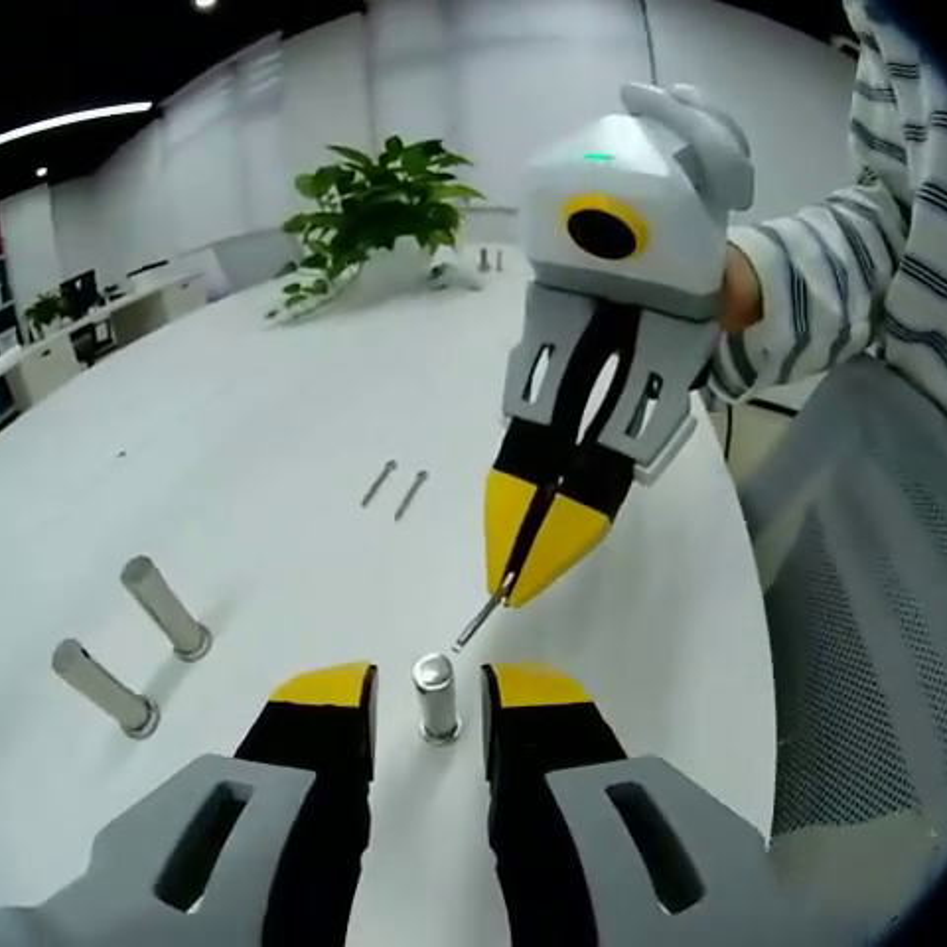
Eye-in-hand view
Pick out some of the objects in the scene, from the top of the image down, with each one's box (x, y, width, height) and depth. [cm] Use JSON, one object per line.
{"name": "green potted plant", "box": [282, 136, 201, 182], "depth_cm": 68.0}
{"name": "gray mesh chair", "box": [211, 229, 91, 63], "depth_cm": 125.3}
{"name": "silver metal cylinder", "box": [120, 556, 91, 105], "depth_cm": 18.7}
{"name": "silver metal cylinder", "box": [51, 639, 109, 99], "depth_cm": 15.0}
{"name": "silver metal cylinder", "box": [412, 653, 50, 91], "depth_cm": 12.3}

